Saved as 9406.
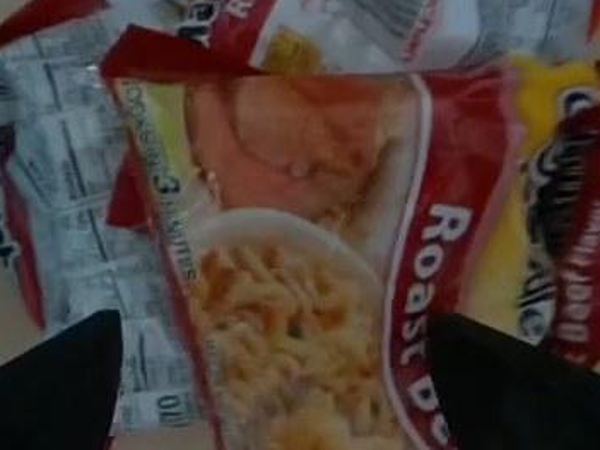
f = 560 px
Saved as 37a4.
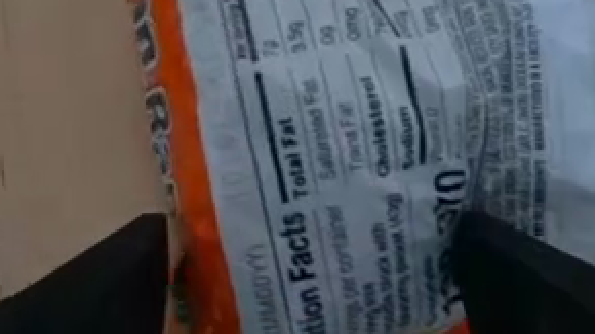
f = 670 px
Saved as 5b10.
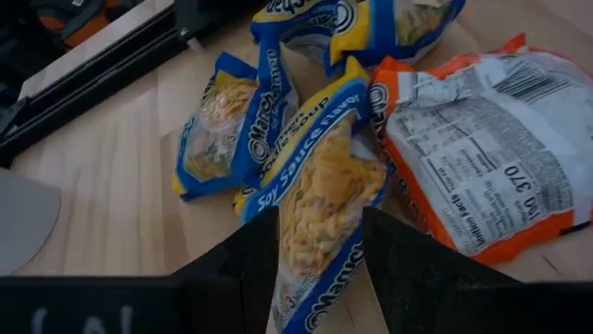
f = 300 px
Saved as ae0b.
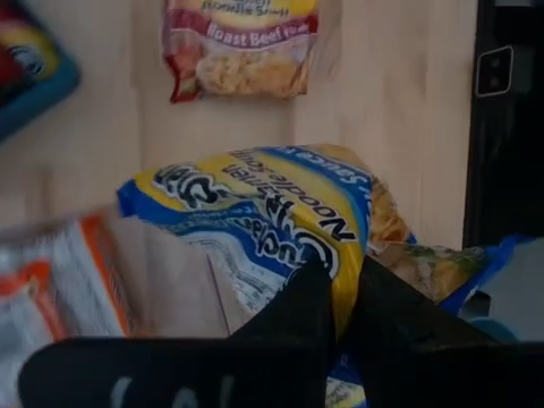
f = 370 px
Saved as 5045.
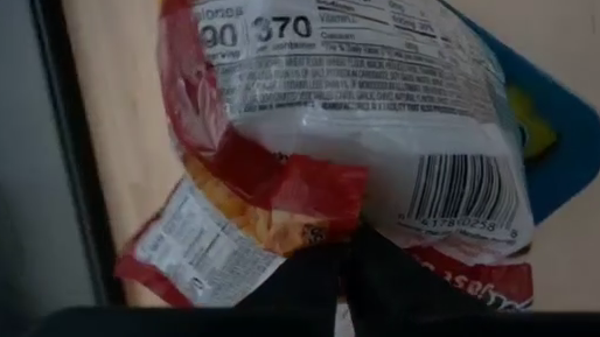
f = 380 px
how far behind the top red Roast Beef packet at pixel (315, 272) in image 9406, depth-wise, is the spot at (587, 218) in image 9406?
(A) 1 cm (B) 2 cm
(B) 2 cm

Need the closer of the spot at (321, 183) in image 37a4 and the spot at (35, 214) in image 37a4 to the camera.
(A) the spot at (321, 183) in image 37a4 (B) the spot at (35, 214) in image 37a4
(A) the spot at (321, 183) in image 37a4

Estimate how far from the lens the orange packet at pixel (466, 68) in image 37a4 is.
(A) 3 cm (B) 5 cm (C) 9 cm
(C) 9 cm

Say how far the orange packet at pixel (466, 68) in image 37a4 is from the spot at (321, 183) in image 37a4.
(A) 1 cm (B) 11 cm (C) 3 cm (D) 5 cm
(C) 3 cm

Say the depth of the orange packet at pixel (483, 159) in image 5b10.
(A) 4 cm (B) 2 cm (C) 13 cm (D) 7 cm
(C) 13 cm

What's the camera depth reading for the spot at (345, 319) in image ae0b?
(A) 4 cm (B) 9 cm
(B) 9 cm

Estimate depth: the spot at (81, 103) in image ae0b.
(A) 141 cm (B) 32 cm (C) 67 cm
(B) 32 cm

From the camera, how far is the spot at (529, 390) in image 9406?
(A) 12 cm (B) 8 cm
(B) 8 cm

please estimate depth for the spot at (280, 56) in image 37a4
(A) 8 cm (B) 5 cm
(A) 8 cm

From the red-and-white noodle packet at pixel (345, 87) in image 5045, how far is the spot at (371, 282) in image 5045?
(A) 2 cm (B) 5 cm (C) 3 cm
(B) 5 cm

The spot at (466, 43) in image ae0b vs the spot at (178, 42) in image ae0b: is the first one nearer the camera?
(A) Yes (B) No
(B) No

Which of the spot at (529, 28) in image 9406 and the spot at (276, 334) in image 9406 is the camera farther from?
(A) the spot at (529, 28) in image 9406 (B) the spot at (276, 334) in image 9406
(A) the spot at (529, 28) in image 9406

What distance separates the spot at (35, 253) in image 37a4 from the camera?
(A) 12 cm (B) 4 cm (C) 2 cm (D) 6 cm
(A) 12 cm

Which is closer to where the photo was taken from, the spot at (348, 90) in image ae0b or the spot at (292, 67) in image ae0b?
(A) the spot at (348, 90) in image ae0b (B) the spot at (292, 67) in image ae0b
(B) the spot at (292, 67) in image ae0b

